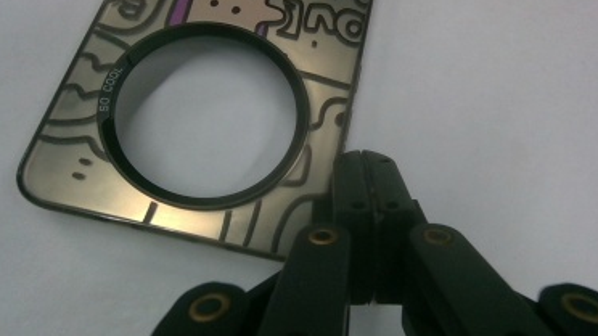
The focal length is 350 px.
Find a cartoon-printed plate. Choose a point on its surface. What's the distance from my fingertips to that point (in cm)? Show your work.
Where the fingertips would meet: pixel (356, 182), depth ≈ 11.4 cm
Cartoon-printed plate: pixel (291, 10), depth ≈ 10.1 cm
Ahead = object depth − fingertip depth = 10.1 − 11.4 = -1.3 cm
Right of the fingertips ≈ -2.0 cm
Down from the fingertips ≈ -5.1 cm
Distance = √(ahead² + right² + down²) = √((-1.3)² + (-2.0)² + (-5.1)²) = 5.6 cm
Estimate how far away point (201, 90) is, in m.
0.11
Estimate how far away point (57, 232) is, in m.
0.09
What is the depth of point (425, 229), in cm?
7.1
